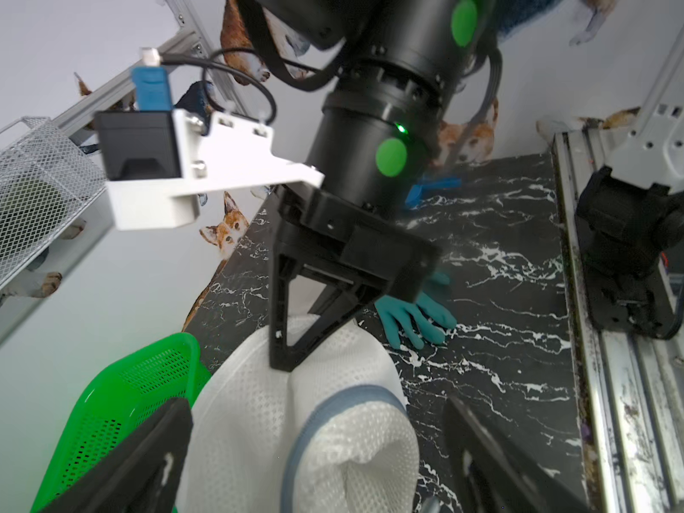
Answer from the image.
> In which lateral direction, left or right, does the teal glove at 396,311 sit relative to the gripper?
Right
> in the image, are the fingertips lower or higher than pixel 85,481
Higher
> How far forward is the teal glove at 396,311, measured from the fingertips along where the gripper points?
About 31 cm
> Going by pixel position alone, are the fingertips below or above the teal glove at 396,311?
Below
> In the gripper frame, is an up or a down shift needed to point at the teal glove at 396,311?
Down
